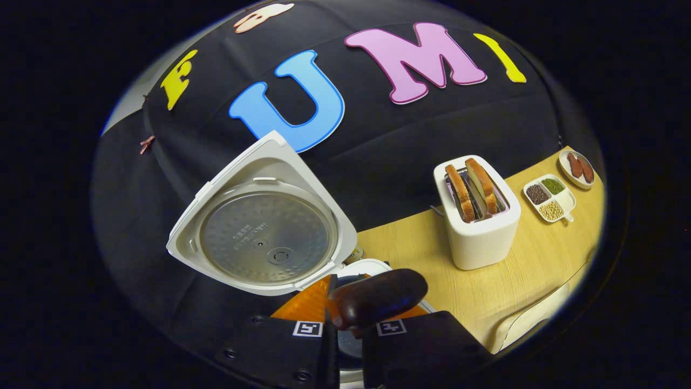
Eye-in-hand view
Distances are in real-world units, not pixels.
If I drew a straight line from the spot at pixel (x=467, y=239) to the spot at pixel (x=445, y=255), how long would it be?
I get 0.152 m.
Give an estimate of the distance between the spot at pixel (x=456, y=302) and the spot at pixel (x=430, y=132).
Roughly 0.472 m in a straight line.
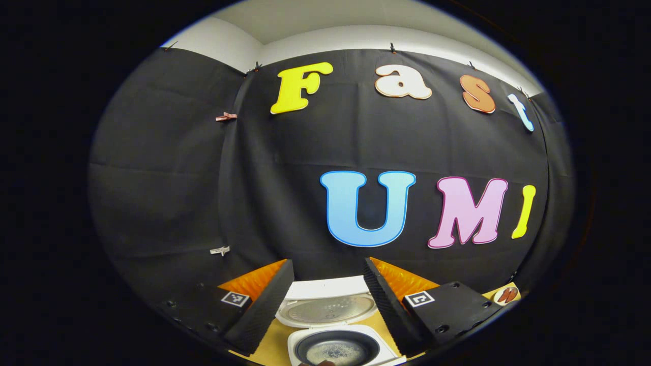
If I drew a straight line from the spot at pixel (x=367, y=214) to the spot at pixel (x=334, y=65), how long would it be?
I get 0.779 m.
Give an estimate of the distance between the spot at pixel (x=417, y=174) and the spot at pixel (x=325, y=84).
Roughly 0.571 m in a straight line.
